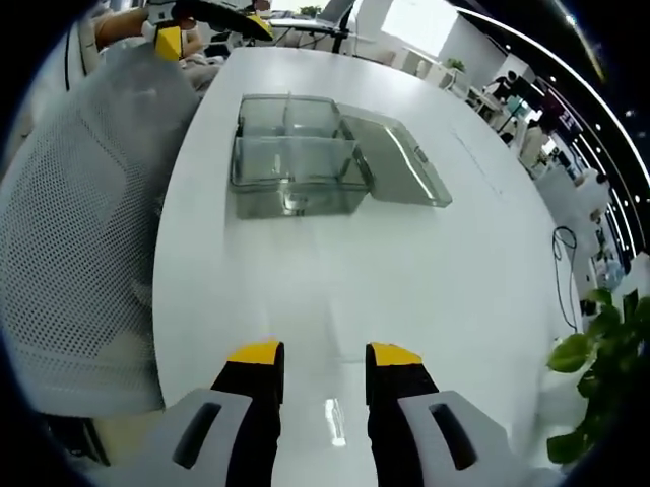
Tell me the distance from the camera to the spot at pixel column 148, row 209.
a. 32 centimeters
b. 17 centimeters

b

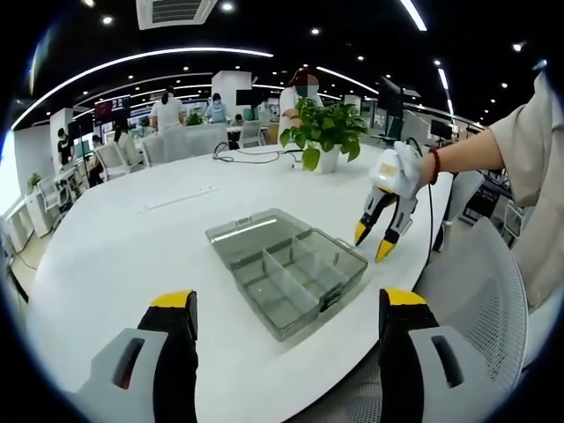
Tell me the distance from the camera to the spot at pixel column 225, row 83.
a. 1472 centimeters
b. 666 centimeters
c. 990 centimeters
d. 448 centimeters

d

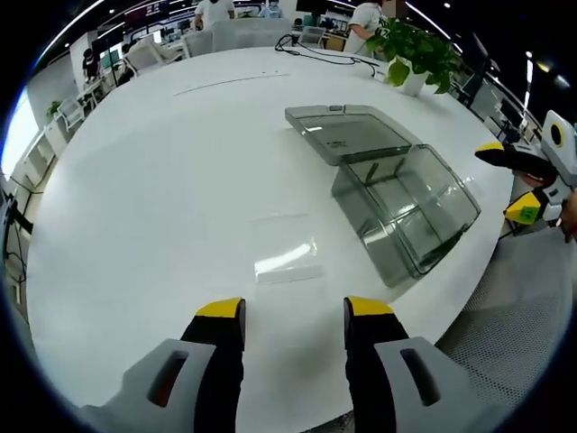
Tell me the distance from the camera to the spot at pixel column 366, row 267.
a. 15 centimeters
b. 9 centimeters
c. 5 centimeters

a

